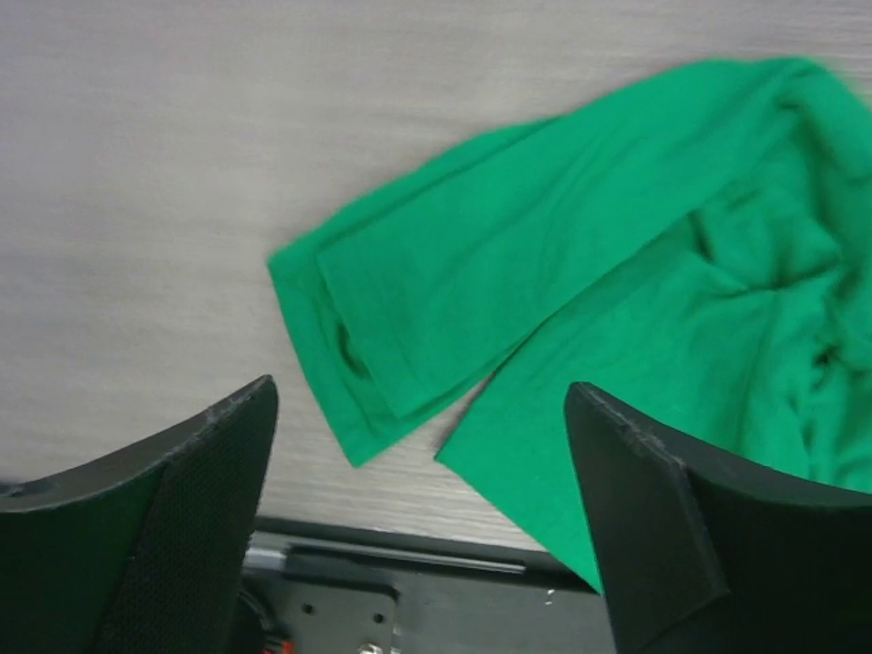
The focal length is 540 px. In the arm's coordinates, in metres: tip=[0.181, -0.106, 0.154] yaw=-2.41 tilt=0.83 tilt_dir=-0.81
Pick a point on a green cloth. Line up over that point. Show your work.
Green cloth: pixel (658, 244)
Going straight down, the gripper lands at: (434, 352)
Offset right in the image ≈ 0.113 m
Offset up in the image ≈ 0.056 m
Image right, in the arm's axes = (cos(yaw), sin(yaw)) = (cos(-2.41), sin(-2.41)) = (-0.744, -0.668)
Image up, in the arm's axes = (-sin(yaw), cos(yaw)) = (0.668, -0.744)
Move = offset right * image right + offset up * image up = 0.113 * (-0.744, -0.668) + 0.056 * (0.668, -0.744) = (-0.047, -0.117) m
Target = tip + move = (0.181, -0.106) + (-0.047, -0.117) = (0.134, -0.223) m
Length of the move = sqrt((-0.047)^2 + (-0.117)^2) = 0.126 m
Lined up before the move (within 0.02 m)? 0.126 >= 0.02, so no
